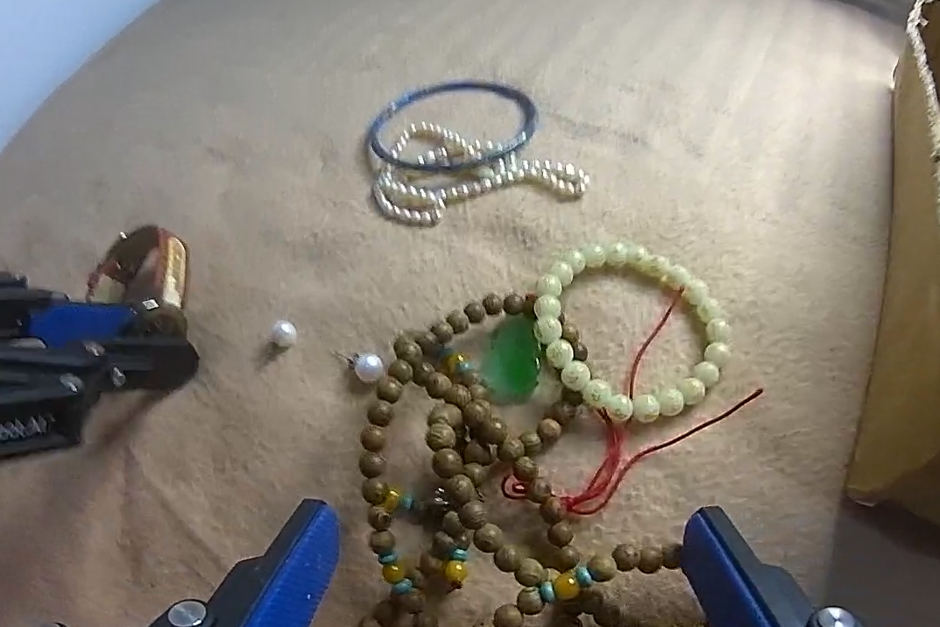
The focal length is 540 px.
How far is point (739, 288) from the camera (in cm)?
16.4
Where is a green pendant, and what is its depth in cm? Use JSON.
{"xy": [515, 359], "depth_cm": 16.1}
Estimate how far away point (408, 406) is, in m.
0.158
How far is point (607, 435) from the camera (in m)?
0.148
